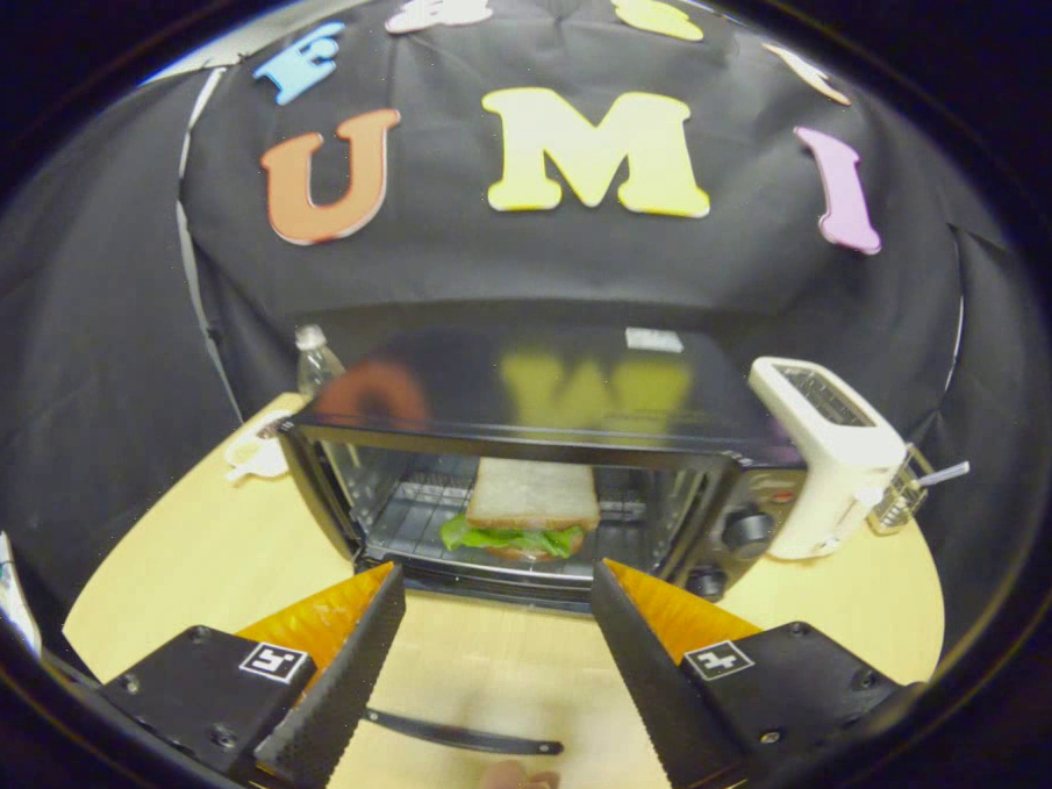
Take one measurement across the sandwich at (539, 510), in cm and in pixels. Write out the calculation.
True size ≈ 11.4 cm
Endpoints: (468, 505), (599, 515)
Size in pixels = √((599 − 468)² + (515 − 505)²) = 131 px
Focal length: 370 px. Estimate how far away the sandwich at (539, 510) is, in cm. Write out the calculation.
Depth = focal length × true size ÷ size in pixels = 370 × 11.4 ÷ 131 = 32.2 cm
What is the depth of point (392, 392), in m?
0.26
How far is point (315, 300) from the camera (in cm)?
60.2
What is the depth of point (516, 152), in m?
0.43
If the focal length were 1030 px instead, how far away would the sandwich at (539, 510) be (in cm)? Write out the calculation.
Depth = focal length × true size ÷ size in pixels = 1030 × 11.4 ÷ 131 = 89.6 cm
